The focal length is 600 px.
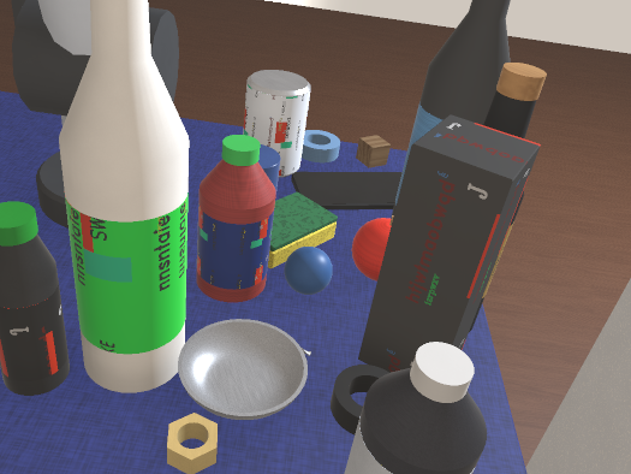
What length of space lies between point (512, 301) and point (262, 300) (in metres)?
1.622

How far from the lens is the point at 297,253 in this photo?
1.763 feet

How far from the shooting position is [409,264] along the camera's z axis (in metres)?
0.428

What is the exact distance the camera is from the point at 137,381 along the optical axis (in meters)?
0.430

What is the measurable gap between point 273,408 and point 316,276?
146mm

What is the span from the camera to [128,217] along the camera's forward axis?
0.351 metres

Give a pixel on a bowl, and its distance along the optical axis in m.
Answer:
(242, 368), 0.465 m

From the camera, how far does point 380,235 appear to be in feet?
1.821

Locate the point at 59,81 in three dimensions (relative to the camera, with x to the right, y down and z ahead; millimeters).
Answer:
(-221, -134, 512)

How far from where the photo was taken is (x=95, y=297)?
0.387 m

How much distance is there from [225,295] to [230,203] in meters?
0.093

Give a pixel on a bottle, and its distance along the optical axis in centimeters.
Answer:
(126,189), 34.0 centimeters

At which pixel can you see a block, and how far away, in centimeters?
[373, 150], 76.8 centimeters

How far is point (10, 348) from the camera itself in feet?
1.292

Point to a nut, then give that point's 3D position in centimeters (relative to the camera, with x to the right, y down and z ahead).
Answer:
(191, 431), at (-8.4, 13.2, 40.7)

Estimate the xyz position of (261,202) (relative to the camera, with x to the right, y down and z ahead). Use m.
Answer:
(-0.044, -0.028, 0.485)

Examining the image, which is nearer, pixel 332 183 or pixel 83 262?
pixel 83 262

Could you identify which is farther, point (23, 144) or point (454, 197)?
point (23, 144)

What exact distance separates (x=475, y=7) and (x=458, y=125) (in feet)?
0.510

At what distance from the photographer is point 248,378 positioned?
45.8 centimetres

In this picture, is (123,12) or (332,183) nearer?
(123,12)
